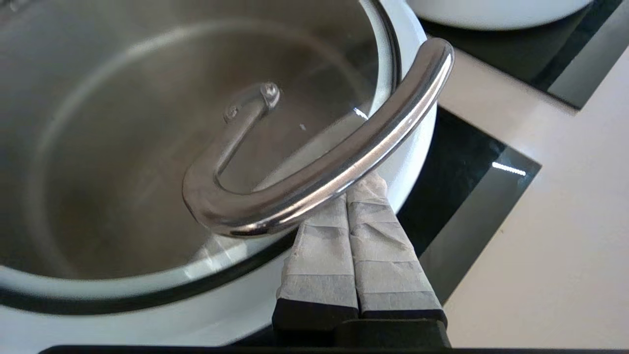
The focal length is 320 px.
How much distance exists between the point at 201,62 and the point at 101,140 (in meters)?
0.12

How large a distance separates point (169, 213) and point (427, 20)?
35.9 centimetres

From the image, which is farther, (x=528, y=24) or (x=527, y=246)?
(x=528, y=24)

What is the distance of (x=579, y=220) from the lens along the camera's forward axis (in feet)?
0.87

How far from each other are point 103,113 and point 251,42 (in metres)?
0.16

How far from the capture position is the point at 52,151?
27.8 centimetres

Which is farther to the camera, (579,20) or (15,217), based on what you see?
(579,20)

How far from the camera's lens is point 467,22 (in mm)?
358

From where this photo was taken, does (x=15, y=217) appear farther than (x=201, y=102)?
No

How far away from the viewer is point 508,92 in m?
0.33

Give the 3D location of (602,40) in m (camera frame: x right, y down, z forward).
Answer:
(0.322, -0.159, 0.356)

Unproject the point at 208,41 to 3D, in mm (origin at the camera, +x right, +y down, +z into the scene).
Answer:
(-112, -148, 333)

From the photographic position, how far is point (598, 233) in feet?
0.85

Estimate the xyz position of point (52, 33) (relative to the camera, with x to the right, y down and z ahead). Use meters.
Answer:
(-0.225, -0.128, 0.271)

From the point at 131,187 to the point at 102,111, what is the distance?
0.08 metres

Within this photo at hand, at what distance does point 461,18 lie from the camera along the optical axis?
35.5 centimetres

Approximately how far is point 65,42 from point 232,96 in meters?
0.15

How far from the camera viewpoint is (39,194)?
25.9cm

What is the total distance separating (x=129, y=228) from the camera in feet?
0.90

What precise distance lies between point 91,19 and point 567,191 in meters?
0.45

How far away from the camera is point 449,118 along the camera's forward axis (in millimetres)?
322
